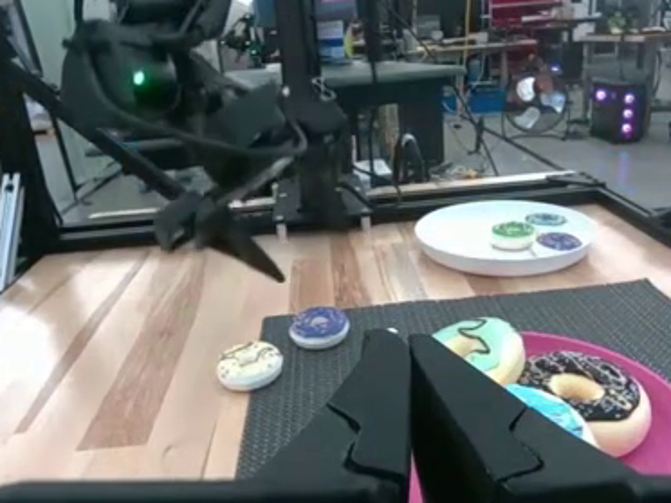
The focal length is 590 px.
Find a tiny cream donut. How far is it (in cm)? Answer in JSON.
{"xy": [249, 366], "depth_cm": 42.8}
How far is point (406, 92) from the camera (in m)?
1.688
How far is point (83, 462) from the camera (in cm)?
36.7
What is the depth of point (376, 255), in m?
0.660
